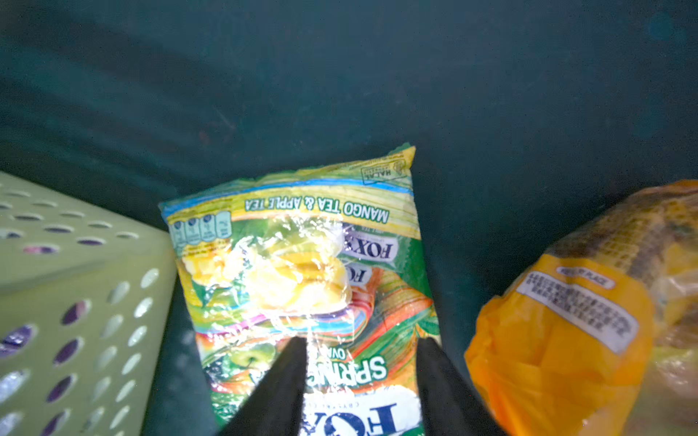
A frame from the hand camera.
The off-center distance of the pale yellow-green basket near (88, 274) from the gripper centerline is 3.8 inches to the left.
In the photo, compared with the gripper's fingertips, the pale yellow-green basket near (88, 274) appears higher.
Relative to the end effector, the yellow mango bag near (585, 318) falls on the right.
